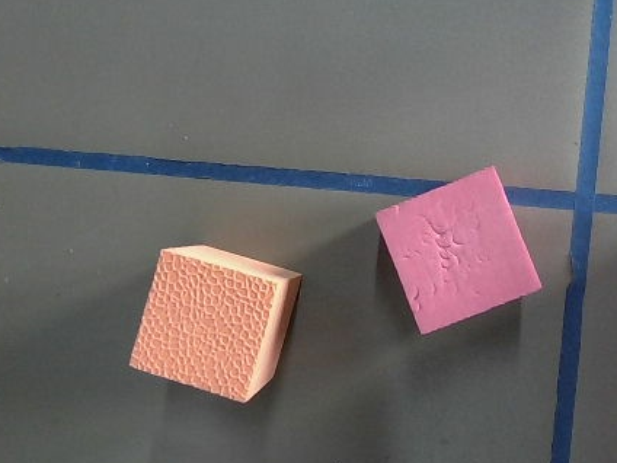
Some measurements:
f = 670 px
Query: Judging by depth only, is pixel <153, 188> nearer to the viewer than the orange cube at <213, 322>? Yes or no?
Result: no
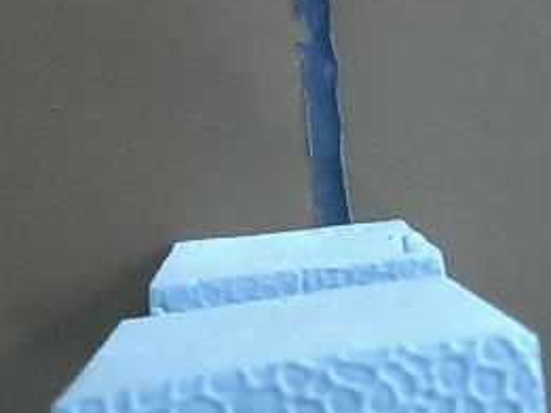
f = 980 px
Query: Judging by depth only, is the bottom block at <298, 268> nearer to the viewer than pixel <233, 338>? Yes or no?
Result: no
